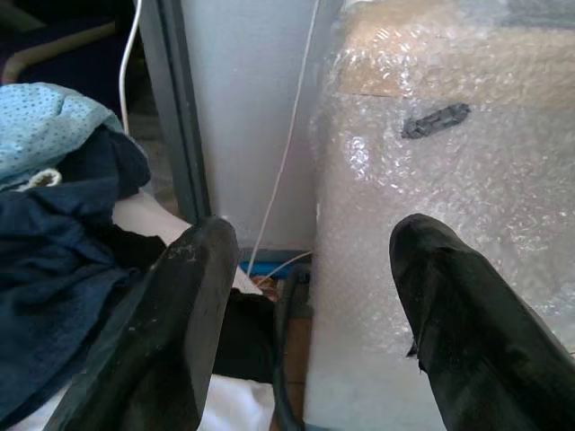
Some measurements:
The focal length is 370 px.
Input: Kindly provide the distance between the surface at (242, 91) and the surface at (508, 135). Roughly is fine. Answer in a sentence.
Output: The surface at (242, 91) and the surface at (508, 135) sit about 71 cm from each other.
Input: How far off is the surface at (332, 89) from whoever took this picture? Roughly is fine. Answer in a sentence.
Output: Along the camera's viewing axis, the surface at (332, 89) is 31 cm out.
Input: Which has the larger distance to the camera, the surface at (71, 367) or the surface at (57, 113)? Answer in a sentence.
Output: Given the surface at (71, 367) and the surface at (57, 113), the farther one from the lens is the surface at (57, 113).
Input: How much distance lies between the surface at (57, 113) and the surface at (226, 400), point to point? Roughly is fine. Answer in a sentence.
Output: A straight line from the surface at (57, 113) to the surface at (226, 400) would be 31 cm long.
